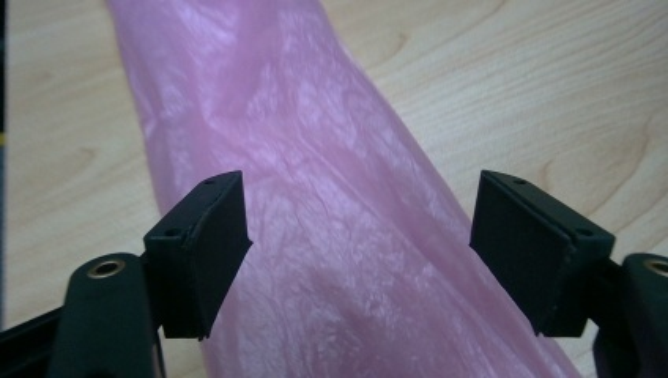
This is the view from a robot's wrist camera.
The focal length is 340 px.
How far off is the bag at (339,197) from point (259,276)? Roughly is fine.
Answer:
Around 2 inches.
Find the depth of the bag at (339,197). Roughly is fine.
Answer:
Around 6 inches.
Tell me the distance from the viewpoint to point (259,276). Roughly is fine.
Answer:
Around 5 inches.
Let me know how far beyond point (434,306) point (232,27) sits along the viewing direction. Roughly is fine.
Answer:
Around 3 inches.
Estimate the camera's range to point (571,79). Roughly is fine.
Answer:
Around 6 inches.
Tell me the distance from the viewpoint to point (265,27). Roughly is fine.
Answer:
Around 8 inches.
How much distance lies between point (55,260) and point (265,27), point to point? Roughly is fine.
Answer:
Around 6 inches.
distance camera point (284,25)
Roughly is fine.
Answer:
Around 8 inches.
